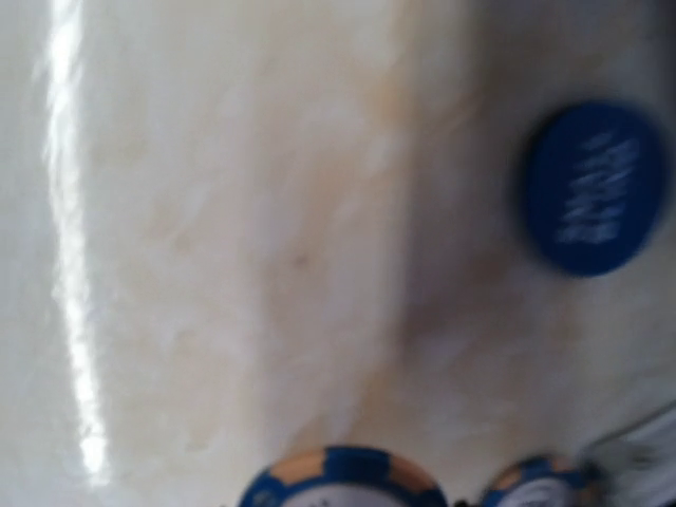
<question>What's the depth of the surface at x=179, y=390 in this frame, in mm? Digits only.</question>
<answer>135</answer>
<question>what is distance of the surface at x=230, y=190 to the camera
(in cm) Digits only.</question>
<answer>12.5</answer>
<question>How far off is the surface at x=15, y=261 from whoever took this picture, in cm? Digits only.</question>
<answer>12.1</answer>
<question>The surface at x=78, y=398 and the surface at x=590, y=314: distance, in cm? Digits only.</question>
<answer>14.6</answer>
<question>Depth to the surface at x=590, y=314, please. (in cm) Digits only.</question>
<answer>14.9</answer>
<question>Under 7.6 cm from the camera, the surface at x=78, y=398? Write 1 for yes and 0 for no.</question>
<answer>0</answer>
